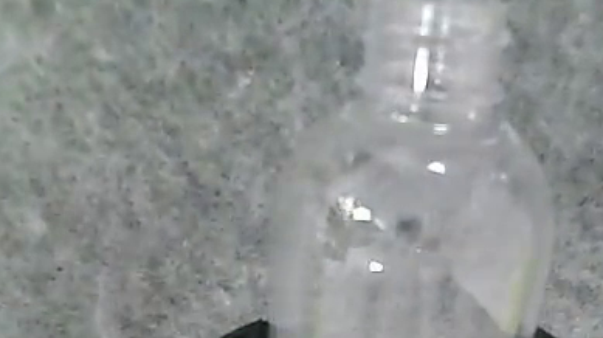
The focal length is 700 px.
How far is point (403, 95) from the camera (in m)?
0.126
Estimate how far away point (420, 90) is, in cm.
12.6
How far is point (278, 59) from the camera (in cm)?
13.3
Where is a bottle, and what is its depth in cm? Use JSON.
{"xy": [414, 227], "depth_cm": 13.4}
